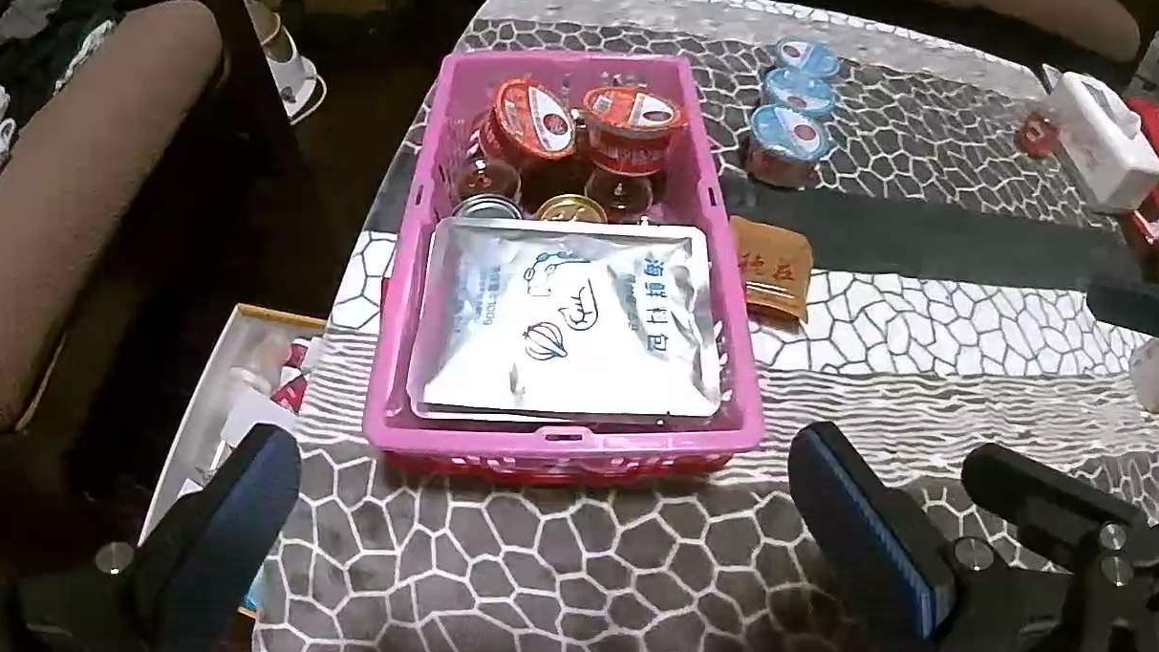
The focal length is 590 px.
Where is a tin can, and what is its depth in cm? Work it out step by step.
Location: (485, 206)
Edge pixels: (457, 206), (518, 206)
Size in pixels = 518 - 457 = 61 px
Physical size: about 4.1 cm
Distance from the camera = focal length * physical size / size in pixels = 590 * 4.1 / 61 = 39.7 cm
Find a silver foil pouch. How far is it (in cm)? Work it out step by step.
Location: (538, 317)
Edge pixels: (420, 317), (715, 327)
Size in pixels = sqrt((715 - 420)^2 + (327 - 317)^2) = 295 px
Physical size: about 16.5 cm
Distance from the camera = focal length * physical size / size in pixels = 590 * 16.5 / 295 = 33.0 cm
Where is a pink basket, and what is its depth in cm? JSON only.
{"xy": [554, 451], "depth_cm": 26.6}
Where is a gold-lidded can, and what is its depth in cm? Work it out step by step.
Location: (565, 206)
Edge pixels: (541, 206), (602, 209)
Size in pixels = sqrt((602 - 541)^2 + (209 - 206)^2) = 61 px
Physical size: about 4.2 cm
Distance from the camera = focal length * physical size / size in pixels = 590 * 4.2 / 61 = 40.6 cm
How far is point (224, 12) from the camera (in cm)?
79.1
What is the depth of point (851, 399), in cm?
36.9
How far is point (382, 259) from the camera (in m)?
0.45
